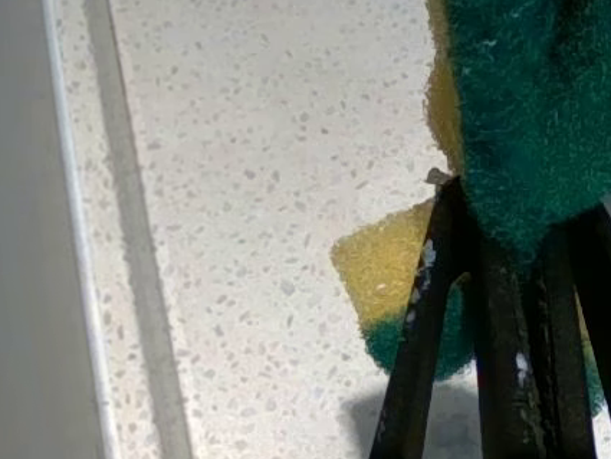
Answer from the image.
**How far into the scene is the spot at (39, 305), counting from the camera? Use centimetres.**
About 26.4 cm from the camera.

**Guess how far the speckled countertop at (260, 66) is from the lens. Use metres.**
It's about 0.407 m away.

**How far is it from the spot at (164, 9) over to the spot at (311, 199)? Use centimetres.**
About 12.0 cm apart.

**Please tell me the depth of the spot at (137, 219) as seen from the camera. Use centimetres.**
36.0 cm, roughly.

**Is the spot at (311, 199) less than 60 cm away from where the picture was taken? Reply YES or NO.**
YES

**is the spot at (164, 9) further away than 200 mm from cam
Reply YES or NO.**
YES

